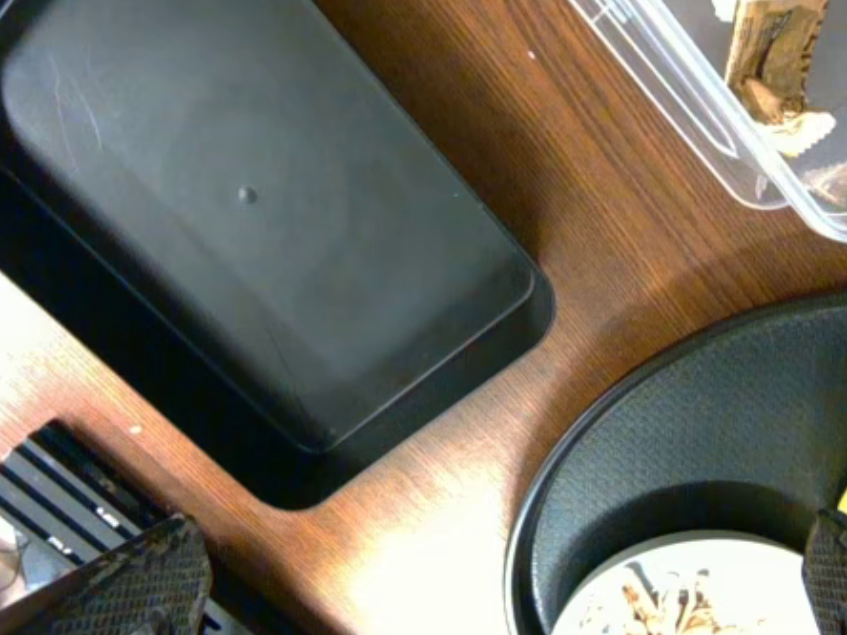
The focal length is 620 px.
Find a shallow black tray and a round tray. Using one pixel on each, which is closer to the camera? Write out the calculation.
Shallow black tray: pixel (189, 121), depth ≈ 28.6 cm
Round tray: pixel (727, 441), depth ≈ 33.1 cm
Comparison: 28.6 < 33.1
Answer: shallow black tray
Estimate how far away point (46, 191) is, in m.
0.30
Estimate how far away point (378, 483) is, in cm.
35.5
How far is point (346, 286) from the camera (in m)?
0.31
